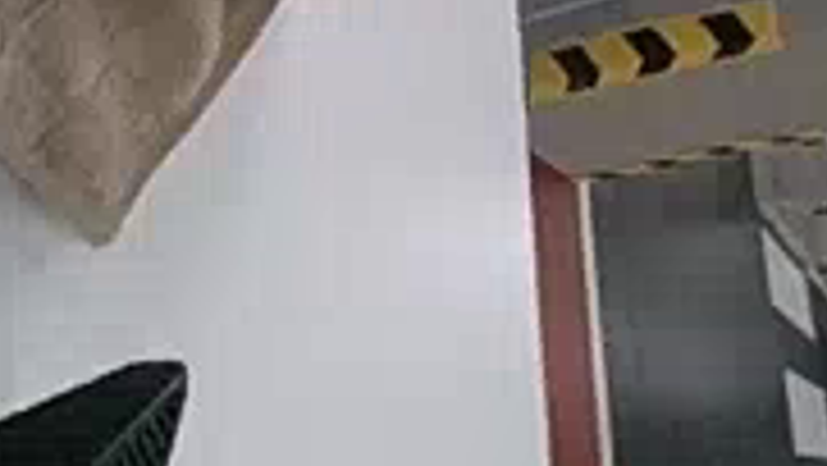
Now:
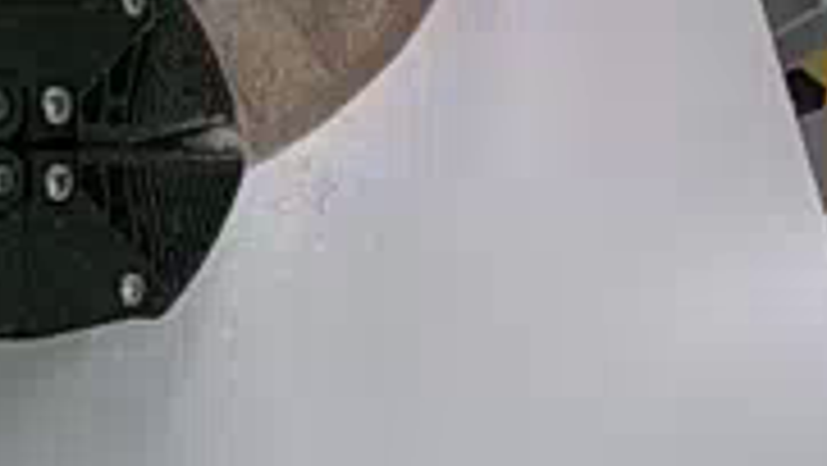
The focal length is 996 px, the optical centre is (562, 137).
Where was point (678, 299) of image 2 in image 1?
[386, 313]
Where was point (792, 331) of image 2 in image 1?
[482, 341]
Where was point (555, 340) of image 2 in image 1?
[272, 347]
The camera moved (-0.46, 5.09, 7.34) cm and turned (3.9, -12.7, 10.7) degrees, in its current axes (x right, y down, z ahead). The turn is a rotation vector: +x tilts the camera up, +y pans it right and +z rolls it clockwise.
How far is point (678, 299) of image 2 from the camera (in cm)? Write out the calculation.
Match in image 1: (386, 313)
Lens distortion: small
Without the rotation = (386, 313) rotated by (-3.9, 12.7, -10.7) degrees = (649, 391)
Parallax in y = 391 - 299 = 92 px
Pixels from centre = 391 - 137 = 254 px
Depth = (focal length * move down - pixels from centre * move ahead) / parallax = (996 * 5.09 - 254 * 7.34) / 92 = (5069.64 - 1864.36) / 92 = 3205.28 / 92 = 34.8 cm
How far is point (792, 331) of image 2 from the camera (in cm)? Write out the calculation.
Match in image 1: (482, 341)
Lens distortion: small
Without the rotation = (482, 341) rotated by (-3.9, 12.7, -10.7) degrees = (750, 406)
Parallax in y = 406 - 331 = 75 px
Pixels from centre = 406 - 137 = 269 px
Depth = (focal length * move down - pixels from centre * move ahead) / parallax = (996 * 5.09 - 269 * 7.34) / 75 = (5069.64 - 1974.46) / 75 = 3095.18 / 75 = 41.3 cm
